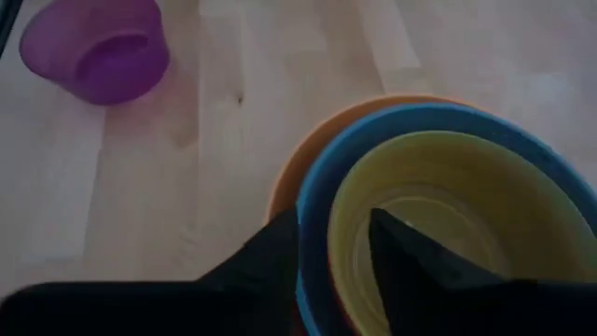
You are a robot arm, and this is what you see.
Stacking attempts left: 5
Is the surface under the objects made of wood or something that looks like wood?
Yes, the surface has a light wood look.
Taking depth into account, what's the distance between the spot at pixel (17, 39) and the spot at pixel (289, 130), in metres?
0.32 m.
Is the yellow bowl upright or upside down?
Upright
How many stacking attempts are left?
5 attempts
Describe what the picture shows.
A dark gripper reaches towards a nested stack of yellow, blue and orange bowls on a wooden surface, with a small purple cup or bowl off to the upper left.
